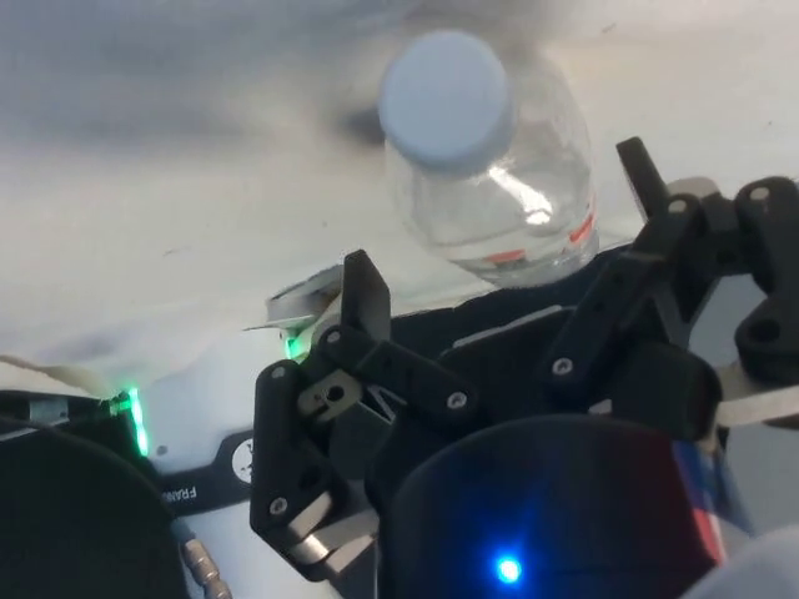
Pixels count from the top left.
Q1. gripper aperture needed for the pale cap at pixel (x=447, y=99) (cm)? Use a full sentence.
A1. The physical width of the pale cap at pixel (x=447, y=99) comes out to 3 centimeters.

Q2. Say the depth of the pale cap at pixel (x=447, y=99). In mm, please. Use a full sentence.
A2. From the lens, the pale cap at pixel (x=447, y=99) is about 177 millimeters away.

